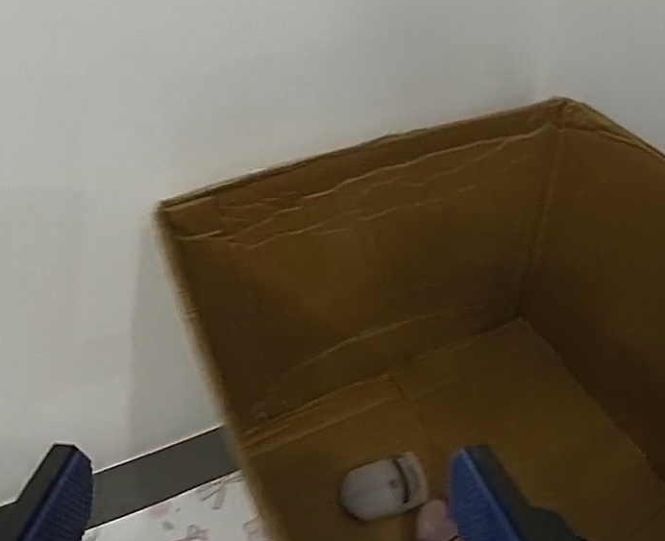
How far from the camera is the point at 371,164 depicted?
31.8 centimetres

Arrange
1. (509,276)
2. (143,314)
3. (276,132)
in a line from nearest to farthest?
(276,132)
(143,314)
(509,276)

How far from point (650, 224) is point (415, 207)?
0.476 ft

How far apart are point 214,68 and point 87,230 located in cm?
10.3

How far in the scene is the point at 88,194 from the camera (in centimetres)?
26.7

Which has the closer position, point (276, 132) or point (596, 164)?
point (276, 132)

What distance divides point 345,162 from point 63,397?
226mm

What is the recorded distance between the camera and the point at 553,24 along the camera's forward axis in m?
0.331

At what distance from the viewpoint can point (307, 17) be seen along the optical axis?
0.866 ft

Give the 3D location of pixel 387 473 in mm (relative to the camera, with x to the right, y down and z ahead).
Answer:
(37, 130, 363)

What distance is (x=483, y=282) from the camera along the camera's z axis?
1.406 ft

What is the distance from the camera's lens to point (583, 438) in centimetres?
38.6

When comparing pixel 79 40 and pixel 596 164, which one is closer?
pixel 79 40

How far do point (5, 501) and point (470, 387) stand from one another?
0.367 metres

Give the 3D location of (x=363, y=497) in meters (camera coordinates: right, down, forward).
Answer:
(0.022, 0.144, 0.354)

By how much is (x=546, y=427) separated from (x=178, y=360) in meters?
0.263

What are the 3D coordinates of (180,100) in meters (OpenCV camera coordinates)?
(-0.070, -0.080, 0.261)

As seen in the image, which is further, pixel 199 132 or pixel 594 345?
pixel 594 345

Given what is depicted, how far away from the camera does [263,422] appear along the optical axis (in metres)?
0.412

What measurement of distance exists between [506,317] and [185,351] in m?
0.258

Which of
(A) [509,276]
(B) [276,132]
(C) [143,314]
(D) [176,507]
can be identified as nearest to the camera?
(B) [276,132]

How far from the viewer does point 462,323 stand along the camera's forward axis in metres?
0.448

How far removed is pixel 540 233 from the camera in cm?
41.2
